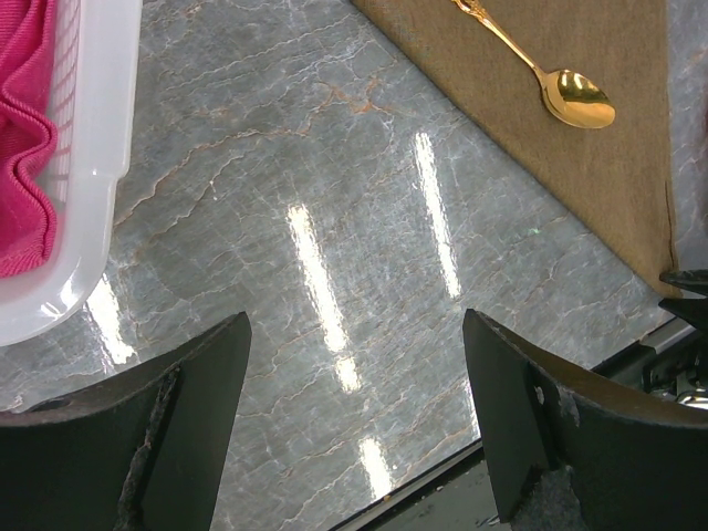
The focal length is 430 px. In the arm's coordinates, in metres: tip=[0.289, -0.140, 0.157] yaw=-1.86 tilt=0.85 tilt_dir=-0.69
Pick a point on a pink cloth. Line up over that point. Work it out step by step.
Pink cloth: at (28, 21)
Spot straight below the gripper: (264, 273)
Offset right in the picture ≈ -0.110 m
Offset up in the picture ≈ 0.122 m
Picture right, in the arm's axes = (cos(yaw), sin(yaw)) = (cos(-1.86), sin(-1.86)) = (-0.285, -0.958)
Picture up, in the arm's axes = (-sin(yaw), cos(yaw)) = (0.958, -0.285)
Move = offset right * picture right + offset up * picture up = -0.110 * (-0.285, -0.958) + 0.122 * (0.958, -0.285) = (0.148, 0.071) m
Goal = tip + move = (0.289, -0.140) + (0.148, 0.071) = (0.437, -0.069) m
Length of the move = sqrt(0.148^2 + 0.071^2) = 0.164 m
Lined up already (within 0.02 m)? 0.164 >= 0.02, so no
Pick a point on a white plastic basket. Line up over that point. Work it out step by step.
White plastic basket: at (96, 30)
Spot straight below the gripper: (264, 273)
Offset right in the picture ≈ -0.077 m
Offset up in the picture ≈ 0.099 m
Picture right, in the arm's axes = (cos(yaw), sin(yaw)) = (cos(-1.86), sin(-1.86)) = (-0.285, -0.958)
Picture up, in the arm's axes = (-sin(yaw), cos(yaw)) = (0.958, -0.285)
Move = offset right * picture right + offset up * picture up = -0.077 * (-0.285, -0.958) + 0.099 * (0.958, -0.285) = (0.117, 0.046) m
Goal = tip + move = (0.289, -0.140) + (0.117, 0.046) = (0.406, -0.094) m
Length of the move = sqrt(0.117^2 + 0.046^2) = 0.126 m
Lined up already (within 0.02 m)? 0.126 >= 0.02, so no
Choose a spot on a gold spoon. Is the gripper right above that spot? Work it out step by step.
Gold spoon: at (573, 99)
Spot straight below the gripper: (264, 273)
Offset right in the picture ≈ 0.248 m
Offset up in the picture ≈ 0.132 m
Picture right, in the arm's axes = (cos(yaw), sin(yaw)) = (cos(-1.86), sin(-1.86)) = (-0.285, -0.958)
Picture up, in the arm's axes = (-sin(yaw), cos(yaw)) = (0.958, -0.285)
Move = offset right * picture right + offset up * picture up = 0.248 * (-0.285, -0.958) + 0.132 * (0.958, -0.285) = (0.056, -0.275) m
Goal = tip + move = (0.289, -0.140) + (0.056, -0.275) = (0.345, -0.415) m
Length of the move = sqrt(0.056^2 + (-0.275)^2) = 0.281 m
Lined up (within 0.02 m)? 0.281 >= 0.02, so no
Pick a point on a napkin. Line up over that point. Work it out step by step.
Napkin: at (608, 174)
Spot straight below the gripper: (264, 273)
Offset right in the picture ≈ 0.327 m
Offset up in the picture ≈ 0.078 m
Picture right, in the arm's axes = (cos(yaw), sin(yaw)) = (cos(-1.86), sin(-1.86)) = (-0.285, -0.958)
Picture up, in the arm's axes = (-sin(yaw), cos(yaw)) = (0.958, -0.285)
Move = offset right * picture right + offset up * picture up = 0.327 * (-0.285, -0.958) + 0.078 * (0.958, -0.285) = (-0.018, -0.335) m
Goal = tip + move = (0.289, -0.140) + (-0.018, -0.335) = (0.271, -0.475) m
Length of the move = sqrt((-0.018)^2 + (-0.335)^2) = 0.335 m
Lined up already (within 0.02 m)? 0.335 >= 0.02, so no
